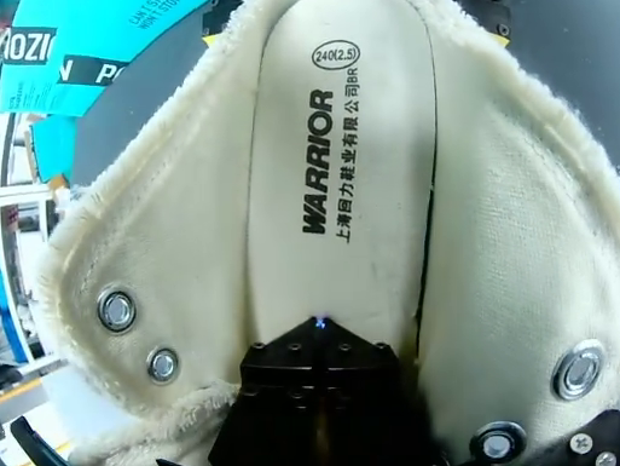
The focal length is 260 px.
Please determine how far apart the spot at (351, 349) and the spot at (446, 148) are.
A) 0.04 m
B) 0.07 m
C) 0.02 m
=> B) 0.07 m
Tell me the distance from the viewpoint to the spot at (368, 21).
A) 0.06 m
B) 0.04 m
=> A) 0.06 m
If you measured straight from the spot at (368, 21) to the spot at (434, 142) with a ruler, what would you get?
A) 0.02 m
B) 0.05 m
=> B) 0.05 m
Under 0.2 m from the camera, the spot at (351, 349)?
A) No
B) Yes
=> B) Yes
In this photo, does the spot at (330, 93) lie less than 0.2 m from the point the shot was taken from?
A) Yes
B) No
=> A) Yes
Check which of the spot at (446, 148) and the spot at (371, 265) is farther from the camera.
A) the spot at (446, 148)
B) the spot at (371, 265)
=> B) the spot at (371, 265)
Give me the range from the camera to the spot at (434, 142).
A) 0.07 m
B) 0.14 m
=> A) 0.07 m
What's the 3D distance the spot at (371, 265) to the spot at (271, 332)?
A) 0.10 m
B) 0.05 m
C) 0.01 m
D) 0.03 m
=> B) 0.05 m
